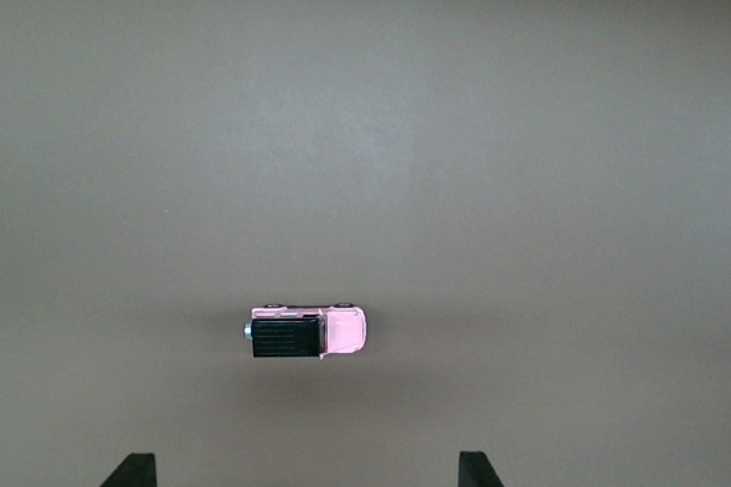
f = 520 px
[request] Distance the end effector must still advance to draw level with the pink jeep toy near (307, 333)? Use centimetres.
[reply] approx. 37.5 centimetres
[request] Work out how far left or right the pink jeep toy near (307, 333) is from the claw. Use centimetres.
[reply] left 2.6 centimetres
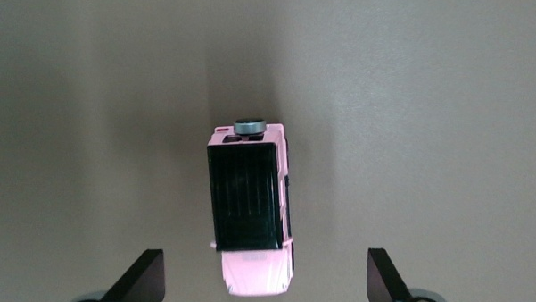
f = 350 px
[request] Distance the end effector must still advance to draw level with the grey round spare? Use centimetres.
[reply] approx. 6.2 centimetres
[request] Work out how far left or right the grey round spare is from the claw. Use centimetres.
[reply] left 1.5 centimetres
